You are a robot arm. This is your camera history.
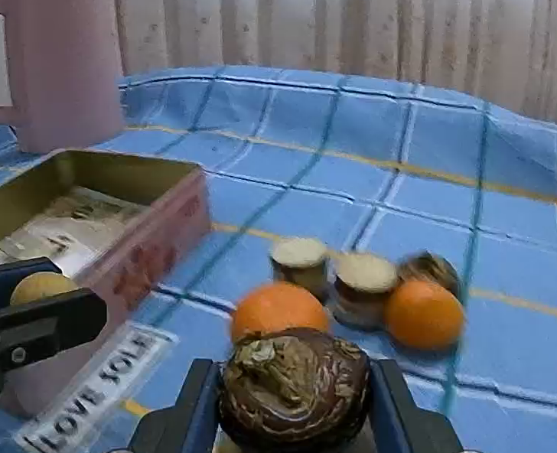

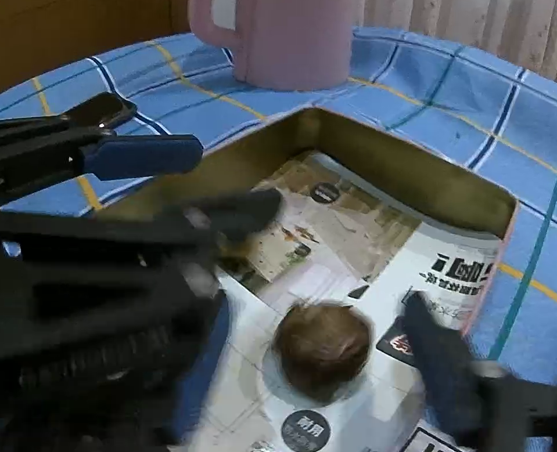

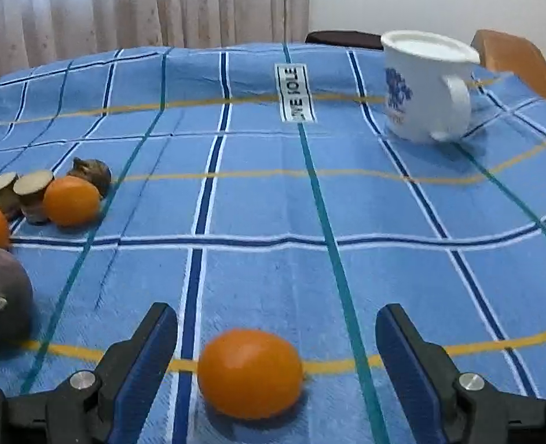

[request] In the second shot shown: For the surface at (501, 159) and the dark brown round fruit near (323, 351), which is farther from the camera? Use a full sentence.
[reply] Between the surface at (501, 159) and the dark brown round fruit near (323, 351), the greater distance from the camera belongs to the surface at (501, 159).
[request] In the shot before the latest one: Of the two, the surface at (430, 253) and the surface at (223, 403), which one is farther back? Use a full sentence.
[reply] Checking the surface at (430, 253) against the surface at (223, 403), the farther from the camera turns out to be the surface at (430, 253).
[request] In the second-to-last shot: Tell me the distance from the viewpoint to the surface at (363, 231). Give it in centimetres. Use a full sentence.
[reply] Along the camera's viewing axis, the surface at (363, 231) is 20.3 cm out.
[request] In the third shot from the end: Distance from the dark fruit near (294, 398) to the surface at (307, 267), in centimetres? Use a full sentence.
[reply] The estimated distance from the dark fruit near (294, 398) to the surface at (307, 267) is 15.1 cm.
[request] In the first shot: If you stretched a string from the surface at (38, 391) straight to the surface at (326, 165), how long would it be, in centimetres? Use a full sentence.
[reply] Between the surface at (38, 391) and the surface at (326, 165), the distance is 31.8 cm.
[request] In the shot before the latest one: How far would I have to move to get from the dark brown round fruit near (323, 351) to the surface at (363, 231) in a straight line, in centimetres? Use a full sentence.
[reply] The real-world distance between the dark brown round fruit near (323, 351) and the surface at (363, 231) is approximately 9.6 cm.
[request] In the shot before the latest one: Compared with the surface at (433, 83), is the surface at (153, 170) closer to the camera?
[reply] Yep.
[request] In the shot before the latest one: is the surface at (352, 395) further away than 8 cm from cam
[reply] Yep.
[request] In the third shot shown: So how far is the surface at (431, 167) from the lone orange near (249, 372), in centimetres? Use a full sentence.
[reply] A string stretched from the surface at (431, 167) to the lone orange near (249, 372) would measure 24.2 cm.
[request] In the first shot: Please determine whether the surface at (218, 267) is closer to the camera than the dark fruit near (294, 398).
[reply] Nope.
